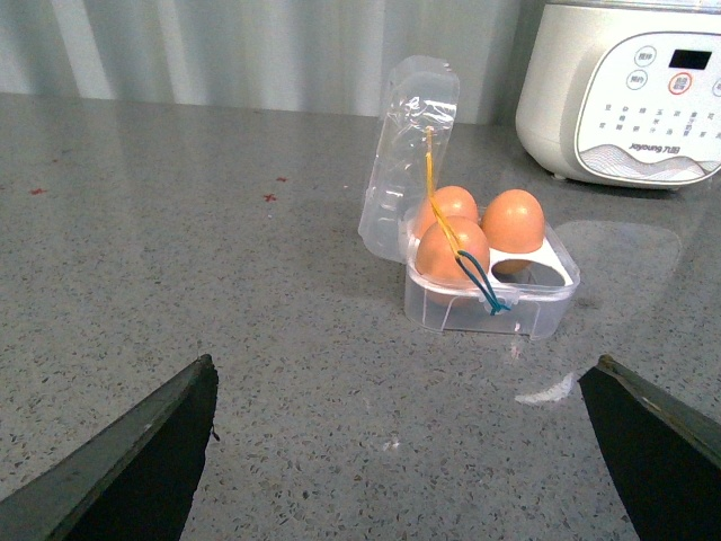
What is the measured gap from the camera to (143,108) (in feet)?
2.202

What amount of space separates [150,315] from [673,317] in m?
0.330

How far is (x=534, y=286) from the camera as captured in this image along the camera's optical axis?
25.3cm

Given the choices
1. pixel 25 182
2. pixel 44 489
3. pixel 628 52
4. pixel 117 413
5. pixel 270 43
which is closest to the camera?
pixel 44 489

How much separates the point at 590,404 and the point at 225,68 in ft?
2.373

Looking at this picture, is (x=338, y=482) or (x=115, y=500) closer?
(x=115, y=500)

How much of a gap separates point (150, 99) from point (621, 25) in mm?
647

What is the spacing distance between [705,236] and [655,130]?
10.8 centimetres

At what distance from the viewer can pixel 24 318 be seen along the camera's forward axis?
0.257 metres

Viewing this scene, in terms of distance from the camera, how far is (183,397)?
8.3 cm

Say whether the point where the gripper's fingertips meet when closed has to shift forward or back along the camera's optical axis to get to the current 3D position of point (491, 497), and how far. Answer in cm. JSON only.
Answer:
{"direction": "forward", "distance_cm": 7.9}

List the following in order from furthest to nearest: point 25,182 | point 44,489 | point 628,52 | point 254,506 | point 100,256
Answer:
point 25,182
point 628,52
point 100,256
point 254,506
point 44,489

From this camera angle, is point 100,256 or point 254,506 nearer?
point 254,506

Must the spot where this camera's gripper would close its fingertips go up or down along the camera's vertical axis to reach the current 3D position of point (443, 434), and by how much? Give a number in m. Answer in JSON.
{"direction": "down", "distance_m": 0.050}

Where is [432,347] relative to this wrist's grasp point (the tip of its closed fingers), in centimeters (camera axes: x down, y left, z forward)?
(1.8, -3.2, 15.2)

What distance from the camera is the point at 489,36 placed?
64.4 centimetres

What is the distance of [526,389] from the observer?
23.1cm

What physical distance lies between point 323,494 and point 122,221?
0.288 meters

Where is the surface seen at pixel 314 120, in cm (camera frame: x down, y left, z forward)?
(-23.6, 6.7, 67.2)

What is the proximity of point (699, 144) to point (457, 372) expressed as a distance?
0.368 m

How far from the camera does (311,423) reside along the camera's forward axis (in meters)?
0.207

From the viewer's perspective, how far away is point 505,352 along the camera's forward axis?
0.254m

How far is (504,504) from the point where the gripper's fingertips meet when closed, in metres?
0.114

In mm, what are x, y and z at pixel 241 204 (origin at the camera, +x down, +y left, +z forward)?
(-65, 105, 401)

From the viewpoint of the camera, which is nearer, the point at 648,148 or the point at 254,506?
the point at 254,506

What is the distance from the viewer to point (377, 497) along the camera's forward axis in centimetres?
17.8

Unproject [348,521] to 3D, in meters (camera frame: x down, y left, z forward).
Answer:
(0.092, 0.004, 0.170)
